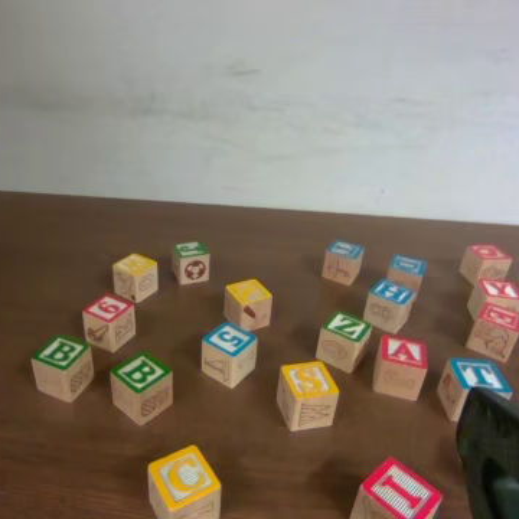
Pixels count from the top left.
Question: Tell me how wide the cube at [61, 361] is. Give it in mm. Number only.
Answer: 46

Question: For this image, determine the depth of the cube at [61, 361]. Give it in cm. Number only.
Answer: 31.8

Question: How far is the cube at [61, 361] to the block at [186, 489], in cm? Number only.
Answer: 12.9

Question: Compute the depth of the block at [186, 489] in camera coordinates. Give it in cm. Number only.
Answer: 23.6

